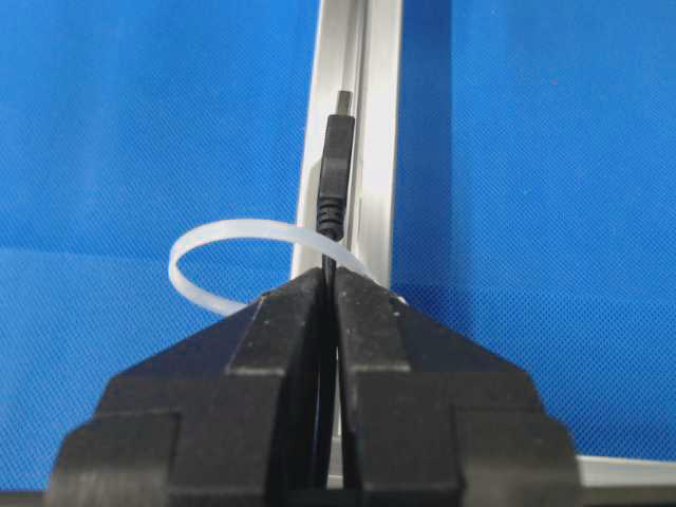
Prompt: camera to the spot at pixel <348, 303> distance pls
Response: I'd say 120 mm.

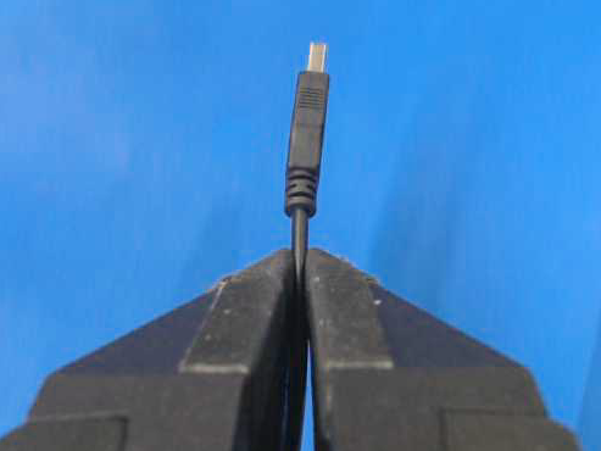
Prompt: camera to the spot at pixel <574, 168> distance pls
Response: I'd say 246 mm.

